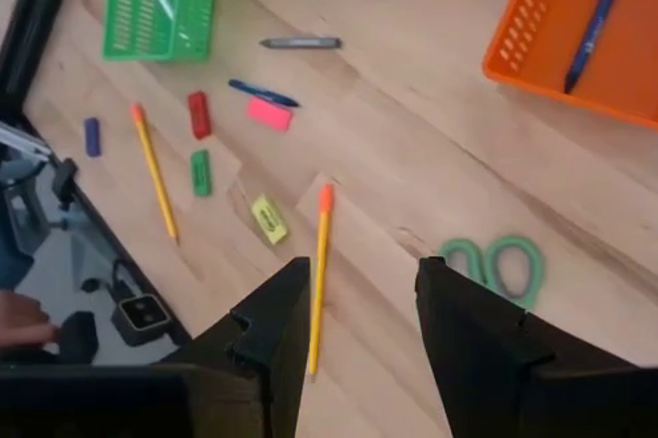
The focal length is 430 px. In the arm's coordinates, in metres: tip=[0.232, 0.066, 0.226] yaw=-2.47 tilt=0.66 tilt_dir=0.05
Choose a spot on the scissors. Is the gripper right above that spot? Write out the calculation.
Scissors: pixel (483, 266)
Spot straight below the gripper: (518, 228)
Error right in the image ≈ -0.024 m
Error up in the image ≈ -0.029 m
Image right, in the arm's axes = (cos(yaw), sin(yaw)) = (cos(-2.47), sin(-2.47)) = (-0.783, -0.622)
Image up, in the arm's axes = (-sin(yaw), cos(yaw)) = (0.622, -0.783)
Move = error right · image right + error up · image up = -0.024 · (-0.783, -0.622) + (-0.029) · (0.622, -0.783) = (0.001, 0.038) m
New position = tip + move = (0.232, 0.066) + (0.001, 0.038) = (0.233, 0.104) m
Length of the move = √(0.001² + 0.038²) = 0.038 m
Lined up (within 0.02 m)? 0.038 ≥ 0.02, so no
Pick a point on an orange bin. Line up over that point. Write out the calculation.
Orange bin: pixel (646, 86)
Spot straight below the gripper: (518, 228)
Error right in the image ≈ 0.076 m
Error up in the image ≈ 0.092 m
Image right, in the arm's axes = (cos(yaw), sin(yaw)) = (cos(-2.47), sin(-2.47)) = (-0.783, -0.622)
Image up, in the arm's axes = (-sin(yaw), cos(yaw)) = (0.622, -0.783)
Move = error right · image right + error up · image up = 0.076 · (-0.783, -0.622) + 0.092 · (0.622, -0.783) = (-0.002, -0.119) m
New position = tip + move = (0.232, 0.066) + (-0.002, -0.119) = (0.230, -0.053) m
Length of the move = √((-0.002)² + (-0.119)²) = 0.119 m
Lined up already (within 0.02 m)? 0.119 ≥ 0.02, so no
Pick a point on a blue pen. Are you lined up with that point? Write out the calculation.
Blue pen: pixel (599, 11)
Spot straight below the gripper: (518, 228)
Error right in the image ≈ 0.050 m
Error up in the image ≈ 0.144 m
Image right, in the arm's axes = (cos(yaw), sin(yaw)) = (cos(-2.47), sin(-2.47)) = (-0.783, -0.622)
Image up, in the arm's axes = (-sin(yaw), cos(yaw)) = (0.622, -0.783)
Move = error right · image right + error up · image up = 0.050 · (-0.783, -0.622) + 0.144 · (0.622, -0.783) = (0.050, -0.144) m
New position = tip + move = (0.232, 0.066) + (0.050, -0.144) = (0.282, -0.078) m
Length of the move = √(0.050² + (-0.144)²) = 0.152 m
Lined up (within 0.02 m)? 0.152 ≥ 0.02, so no
